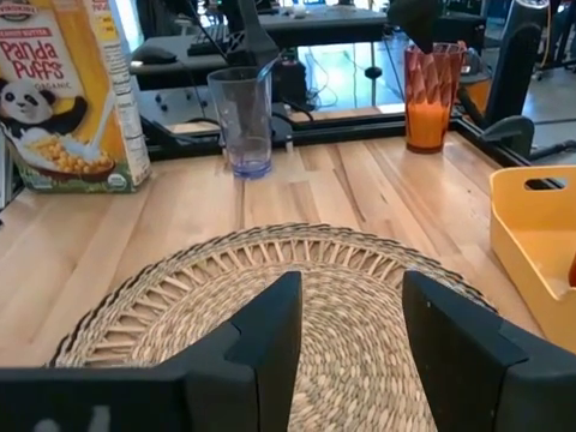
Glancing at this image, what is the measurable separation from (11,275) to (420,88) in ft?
1.88

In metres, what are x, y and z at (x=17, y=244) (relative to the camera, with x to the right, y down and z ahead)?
(-0.323, 0.034, 0.491)

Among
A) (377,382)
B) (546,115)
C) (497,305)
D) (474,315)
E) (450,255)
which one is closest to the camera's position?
(474,315)

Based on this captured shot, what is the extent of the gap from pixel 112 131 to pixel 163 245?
18.1 centimetres

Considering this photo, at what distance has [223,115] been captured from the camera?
54.9 centimetres

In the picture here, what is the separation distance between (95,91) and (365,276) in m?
0.40

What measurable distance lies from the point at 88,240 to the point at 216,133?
304 mm

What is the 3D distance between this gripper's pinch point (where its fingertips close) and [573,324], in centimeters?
24.0

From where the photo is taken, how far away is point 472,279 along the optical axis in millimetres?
365

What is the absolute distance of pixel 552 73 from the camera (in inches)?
158.17

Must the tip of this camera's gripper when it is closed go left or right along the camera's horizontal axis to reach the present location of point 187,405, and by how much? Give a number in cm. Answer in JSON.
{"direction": "left", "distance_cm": 2.9}

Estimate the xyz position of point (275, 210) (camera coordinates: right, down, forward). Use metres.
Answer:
(-0.015, -0.007, 0.504)

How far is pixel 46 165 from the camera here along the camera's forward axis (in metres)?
0.57

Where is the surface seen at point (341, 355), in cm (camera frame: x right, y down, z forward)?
(4.3, 11.1, 30.3)

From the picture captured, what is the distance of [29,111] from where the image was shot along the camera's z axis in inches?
21.07

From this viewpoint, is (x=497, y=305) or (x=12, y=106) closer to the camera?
(x=497, y=305)

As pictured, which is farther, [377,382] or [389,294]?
[389,294]

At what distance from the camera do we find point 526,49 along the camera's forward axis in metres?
1.32

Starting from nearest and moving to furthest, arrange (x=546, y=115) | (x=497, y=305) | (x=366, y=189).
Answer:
(x=497, y=305)
(x=366, y=189)
(x=546, y=115)

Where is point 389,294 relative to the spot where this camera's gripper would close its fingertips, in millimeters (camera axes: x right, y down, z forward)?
(74, 53, 243)

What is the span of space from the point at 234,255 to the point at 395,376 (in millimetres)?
211

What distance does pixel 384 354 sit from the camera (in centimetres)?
30.0

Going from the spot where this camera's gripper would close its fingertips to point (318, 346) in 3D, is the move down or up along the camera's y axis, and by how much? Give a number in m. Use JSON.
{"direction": "down", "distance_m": 0.086}

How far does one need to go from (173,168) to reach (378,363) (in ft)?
1.53

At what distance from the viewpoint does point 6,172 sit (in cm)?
58.8

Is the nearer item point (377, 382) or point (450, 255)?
point (377, 382)

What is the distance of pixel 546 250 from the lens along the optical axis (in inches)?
15.10
